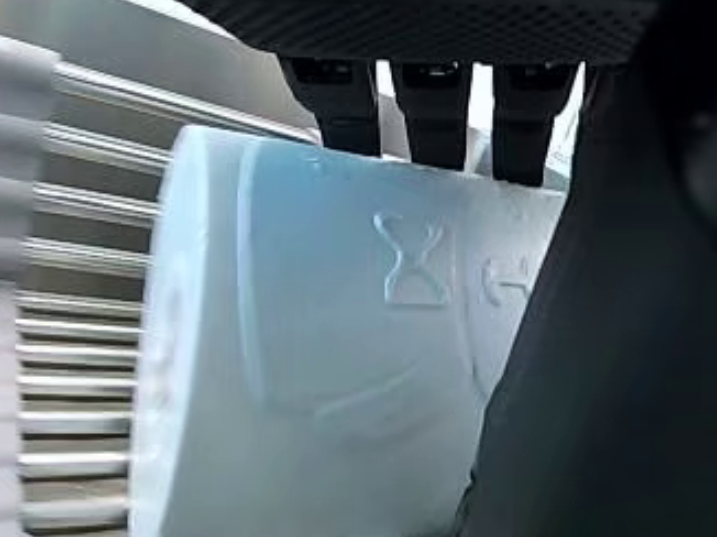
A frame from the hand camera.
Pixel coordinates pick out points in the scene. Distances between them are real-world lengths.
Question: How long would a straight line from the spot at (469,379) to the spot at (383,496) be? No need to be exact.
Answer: 20 millimeters

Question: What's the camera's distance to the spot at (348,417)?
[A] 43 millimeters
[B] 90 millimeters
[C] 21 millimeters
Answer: [B]

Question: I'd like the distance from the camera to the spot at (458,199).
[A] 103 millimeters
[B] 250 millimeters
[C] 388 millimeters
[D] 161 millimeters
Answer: [A]

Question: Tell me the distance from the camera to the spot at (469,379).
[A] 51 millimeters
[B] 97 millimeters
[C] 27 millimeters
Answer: [B]

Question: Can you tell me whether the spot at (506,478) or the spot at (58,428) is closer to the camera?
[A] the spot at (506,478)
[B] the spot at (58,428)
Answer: [A]

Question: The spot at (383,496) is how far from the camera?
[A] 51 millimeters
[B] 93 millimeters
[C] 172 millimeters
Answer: [B]

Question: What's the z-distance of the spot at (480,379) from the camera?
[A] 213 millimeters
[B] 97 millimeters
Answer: [B]

